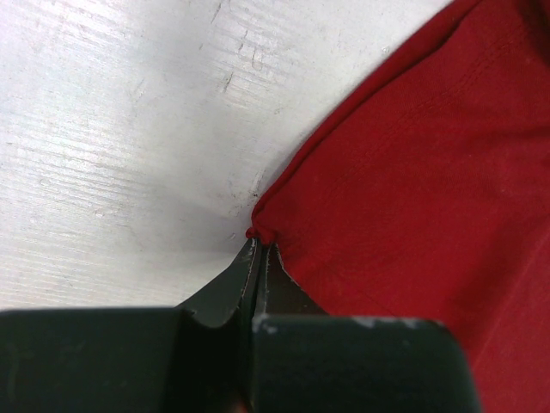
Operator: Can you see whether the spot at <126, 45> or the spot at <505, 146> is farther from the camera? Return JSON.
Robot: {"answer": "spot at <505, 146>"}
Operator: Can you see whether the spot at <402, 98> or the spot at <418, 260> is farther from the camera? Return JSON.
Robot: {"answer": "spot at <418, 260>"}
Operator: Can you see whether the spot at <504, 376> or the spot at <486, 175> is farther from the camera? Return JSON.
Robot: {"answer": "spot at <504, 376>"}
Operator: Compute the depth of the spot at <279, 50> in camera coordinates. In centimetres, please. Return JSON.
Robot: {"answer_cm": 11.7}
